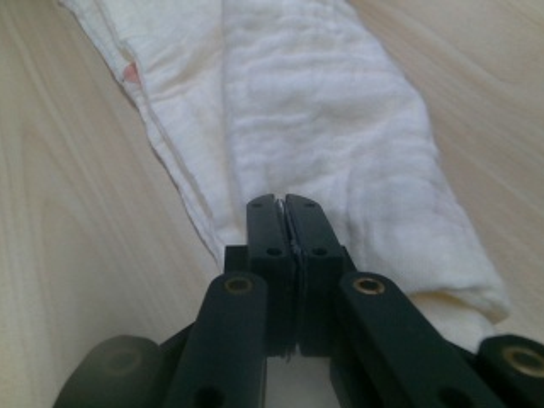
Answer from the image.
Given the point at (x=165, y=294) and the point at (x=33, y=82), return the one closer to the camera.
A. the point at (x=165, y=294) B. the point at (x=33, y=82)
A. the point at (x=165, y=294)
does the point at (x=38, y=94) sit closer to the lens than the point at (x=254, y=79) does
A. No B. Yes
A. No
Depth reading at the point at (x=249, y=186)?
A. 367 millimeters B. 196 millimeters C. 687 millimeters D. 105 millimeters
D. 105 millimeters
